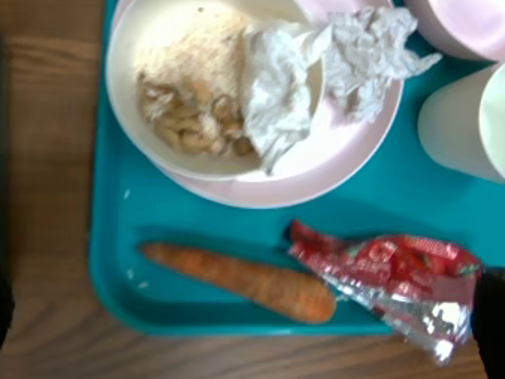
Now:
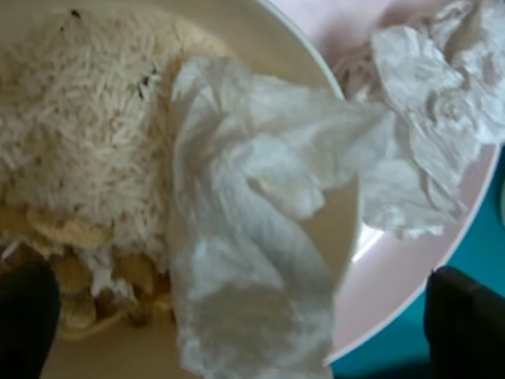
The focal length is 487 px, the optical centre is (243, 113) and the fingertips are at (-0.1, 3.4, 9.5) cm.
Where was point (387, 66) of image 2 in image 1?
[335, 25]
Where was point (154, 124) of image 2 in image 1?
[234, 52]
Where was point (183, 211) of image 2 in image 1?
[250, 62]
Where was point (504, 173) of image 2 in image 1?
[417, 114]
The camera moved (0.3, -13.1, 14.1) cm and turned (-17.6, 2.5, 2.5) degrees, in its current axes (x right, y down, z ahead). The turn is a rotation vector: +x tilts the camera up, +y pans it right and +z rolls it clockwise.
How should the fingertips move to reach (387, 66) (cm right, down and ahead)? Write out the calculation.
In image 1: (335, 25)
Lens distortion: small
With the camera's turn undone = (335, 25) rotated by (17.6, -2.5, -2.5) degrees = (314, -147)
Disparity in y = -147 - 66 = -213 px
Pixels from centre = -147 - 113 = -260 px
Depth = (focal length * move down - pixels from centre * move ahead) / disparity = (487 * (-13.1) - (-260) * 14.1) / (-213) = (-6379.7 - (-3666)) / (-213) = -2713.7 / (-213) = 12.7 cm
Right of the camera = (x - centre x) * depth / focal length = (387 - 243) * 12.7 / 487 = 3.8 cm
Down from the camera = (y - centre y) * depth / focal length = (66 - 113) * 12.7 / 487 = -1.2 cm
Offset = (right, down, depth) - fingertips = (3.8, -1.2, 12.7) - (-0.1, 3.4, 9.5) = (3.9, -4.6, 3.2) cm
Between the fingers? no
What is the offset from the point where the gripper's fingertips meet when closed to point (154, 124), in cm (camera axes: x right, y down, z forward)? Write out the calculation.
In image 1: (234, 52)
Lens distortion: small
With the camera's turn undone = (234, 52) rotated by (17.6, -2.5, -2.5) degrees = (204, -111)
Disparity in y = -111 - 124 = -235 px
Pixels from centre = -111 - 113 = -224 px
Depth = (focal length * move down - pixels from centre * move ahead) / disparity = (487 * (-13.1) - (-224) * 14.1) / (-235) = (-6379.7 - (-3158.4)) / (-235) = -3221.3 / (-235) = 13.7 cm
Right of the camera = (x - centre x) * depth / focal length = (154 - 243) * 13.7 / 487 = -2.5 cm
Down from the camera = (y - centre y) * depth / focal length = (124 - 113) * 13.7 / 487 = 0.3 cm
Offset = (right, down, depth) - fingertips = (-2.5, 0.3, 13.7) - (-0.1, 3.4, 9.5) = (-2.4, -3.1, 4.2) cm
Between the fingers? no
